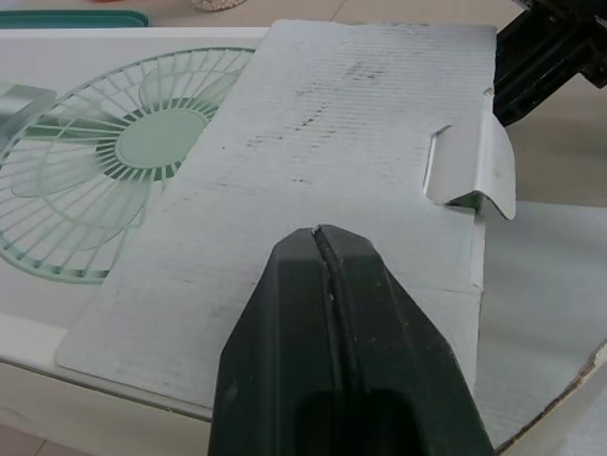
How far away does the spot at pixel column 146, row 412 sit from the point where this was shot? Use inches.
3.9

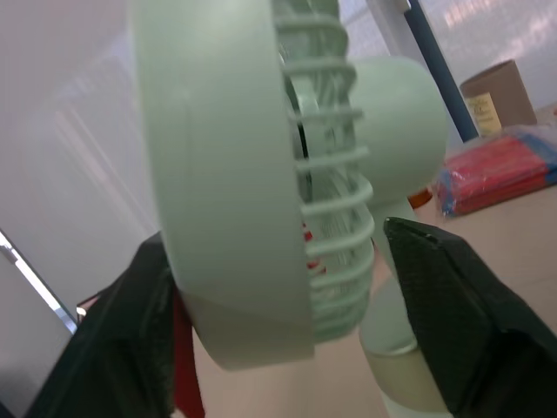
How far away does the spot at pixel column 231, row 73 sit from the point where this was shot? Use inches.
2.3

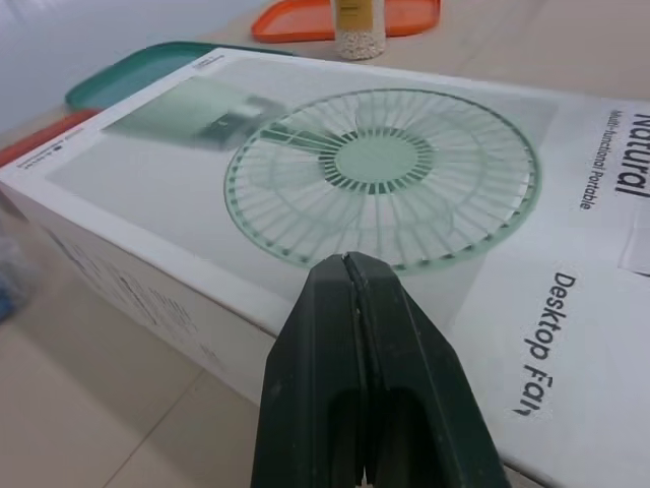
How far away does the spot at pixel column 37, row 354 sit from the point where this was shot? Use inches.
8.1

